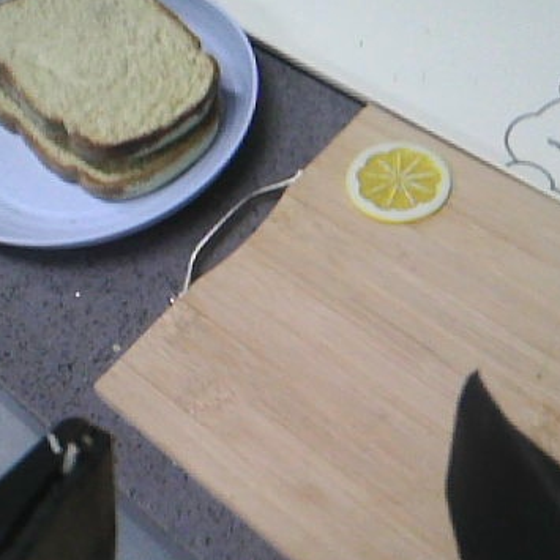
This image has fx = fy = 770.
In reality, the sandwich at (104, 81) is 15 cm wide.
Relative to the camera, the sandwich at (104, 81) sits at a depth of 45 cm.
